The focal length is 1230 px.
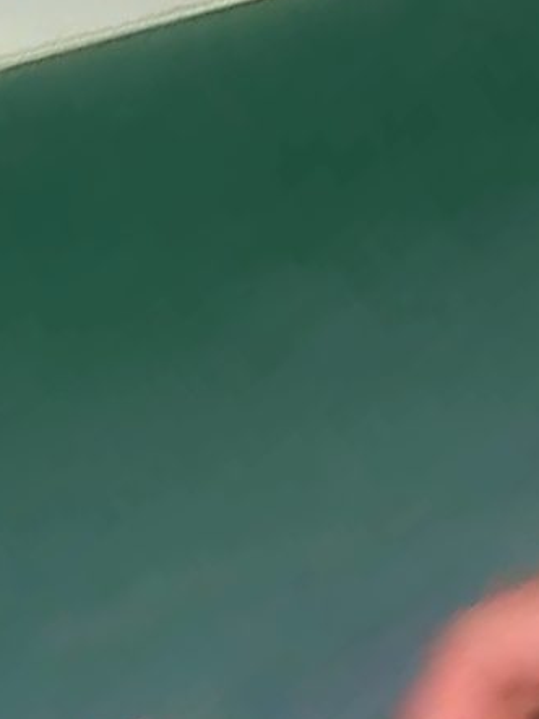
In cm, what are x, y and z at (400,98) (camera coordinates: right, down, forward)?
(5.0, -10.1, 47.5)

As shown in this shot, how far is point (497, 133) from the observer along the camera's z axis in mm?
483

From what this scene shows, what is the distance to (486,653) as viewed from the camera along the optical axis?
257 millimetres

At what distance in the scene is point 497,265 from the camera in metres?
0.476

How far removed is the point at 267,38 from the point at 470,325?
0.134 m

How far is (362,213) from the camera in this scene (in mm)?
478

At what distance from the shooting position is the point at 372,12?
46.1cm

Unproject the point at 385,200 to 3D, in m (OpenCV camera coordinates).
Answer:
(0.044, -0.062, 0.477)

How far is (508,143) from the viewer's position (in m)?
0.483

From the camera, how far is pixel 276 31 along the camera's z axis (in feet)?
1.503

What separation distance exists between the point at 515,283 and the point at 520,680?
0.801 feet

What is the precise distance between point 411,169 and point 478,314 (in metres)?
0.061

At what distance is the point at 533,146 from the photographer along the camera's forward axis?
1.576 ft

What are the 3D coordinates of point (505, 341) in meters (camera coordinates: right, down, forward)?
(0.089, -0.007, 0.477)

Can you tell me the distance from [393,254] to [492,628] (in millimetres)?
241

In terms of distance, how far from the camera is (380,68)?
46.9 centimetres

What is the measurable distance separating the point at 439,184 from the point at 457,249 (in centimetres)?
2.7
